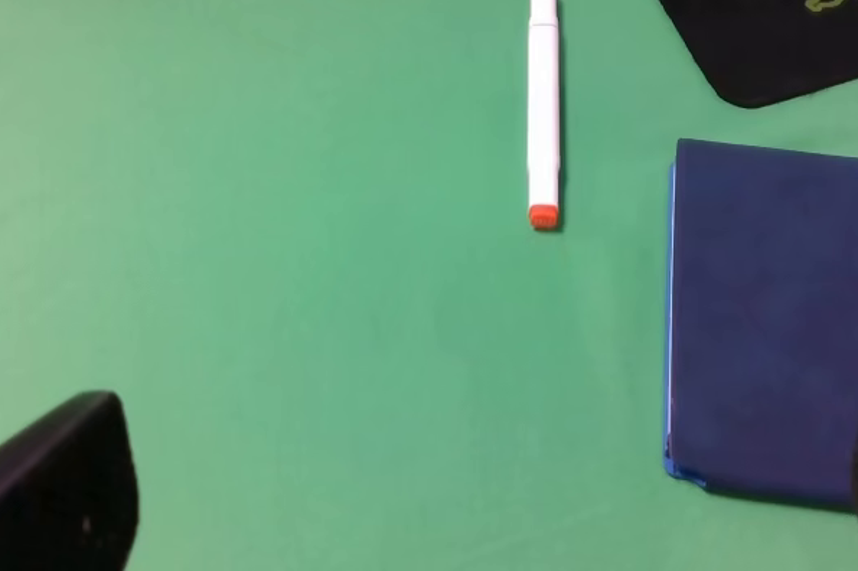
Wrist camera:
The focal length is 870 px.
Query: In this image, how far are the gripper's fingertips from the notebook at <790, 312>, in cm?
Result: 28.3
Query: How far ahead of the fingertips is the pen at <545, 104>, measured along the gripper's pointing direction, in cm?
Result: 31.7
Query: Is the gripper lined up with the pen at <545, 104> to within 2 cm? (Y/N)
Result: N
